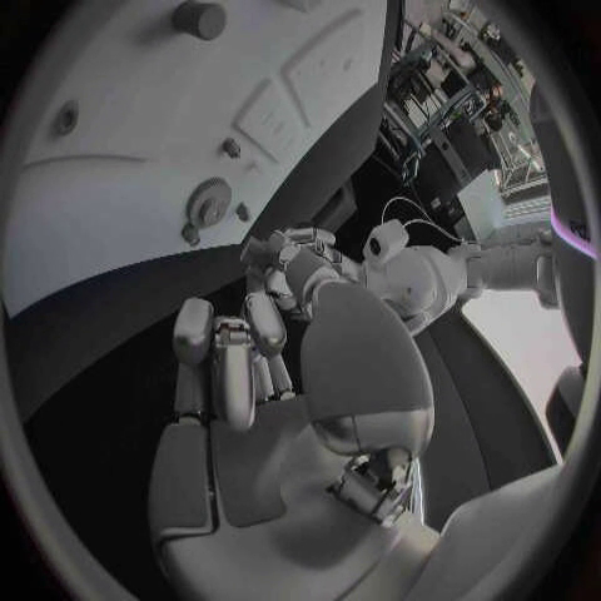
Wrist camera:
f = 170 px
Operator: How far away from the viewer does the disc near (209, 202) sit? I need it in cm. Format: JSON
Robot: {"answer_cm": 17}
Operator: what depth is point (184, 231) at
I need it in cm. Format: JSON
Robot: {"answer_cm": 18}
Operator: Estimate depth: point (218, 169). I need it in cm. Format: JSON
Robot: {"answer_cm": 16}
Operator: Can you tell how far point (210, 175) is from the camera? I need it in cm. Format: JSON
Robot: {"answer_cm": 16}
Operator: depth from camera for point (160, 184)
I need it in cm. Format: JSON
Robot: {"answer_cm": 11}
Operator: Which lies at a shorter distance from the camera: point (165, 236) or point (263, 194)? Format: JSON
Robot: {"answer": "point (165, 236)"}
Operator: Depth to point (273, 178), please. I need it in cm. Format: JSON
Robot: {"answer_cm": 26}
